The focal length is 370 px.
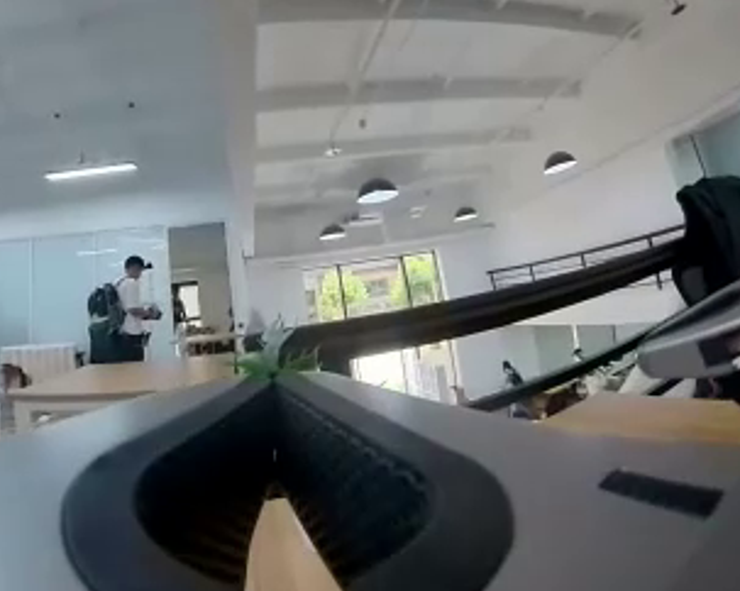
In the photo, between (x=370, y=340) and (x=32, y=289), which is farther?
(x=32, y=289)

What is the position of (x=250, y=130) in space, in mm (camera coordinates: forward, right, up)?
(2061, -727, 1024)

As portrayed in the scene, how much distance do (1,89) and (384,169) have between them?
6.05m

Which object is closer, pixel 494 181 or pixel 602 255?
pixel 602 255

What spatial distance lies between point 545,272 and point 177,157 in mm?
6686

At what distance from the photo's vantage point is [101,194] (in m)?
4.35

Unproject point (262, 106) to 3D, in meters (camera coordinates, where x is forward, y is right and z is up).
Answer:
(4.036, -1.277, 2.343)

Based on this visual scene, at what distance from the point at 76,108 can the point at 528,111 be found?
7085mm

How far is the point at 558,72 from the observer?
5.17 m

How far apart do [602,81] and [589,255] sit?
114.06 inches

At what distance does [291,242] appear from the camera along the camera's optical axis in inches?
261.68

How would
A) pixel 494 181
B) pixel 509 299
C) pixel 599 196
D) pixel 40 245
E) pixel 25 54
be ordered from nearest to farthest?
pixel 509 299 < pixel 25 54 < pixel 40 245 < pixel 599 196 < pixel 494 181

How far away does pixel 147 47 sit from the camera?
8.563ft

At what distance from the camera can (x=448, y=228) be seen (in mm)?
7463

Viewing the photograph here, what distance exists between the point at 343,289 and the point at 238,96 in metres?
5.48

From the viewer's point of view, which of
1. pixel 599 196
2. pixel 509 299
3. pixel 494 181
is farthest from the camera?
pixel 494 181

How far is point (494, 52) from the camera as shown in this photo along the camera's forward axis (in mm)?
4285

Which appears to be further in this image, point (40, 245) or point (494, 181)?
point (494, 181)

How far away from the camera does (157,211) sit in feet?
15.47

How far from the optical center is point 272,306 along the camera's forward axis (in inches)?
265.20

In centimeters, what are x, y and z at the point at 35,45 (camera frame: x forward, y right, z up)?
(196.7, -305.4, 221.3)

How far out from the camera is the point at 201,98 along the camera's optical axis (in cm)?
376.3

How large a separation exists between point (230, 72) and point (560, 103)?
21.049 feet
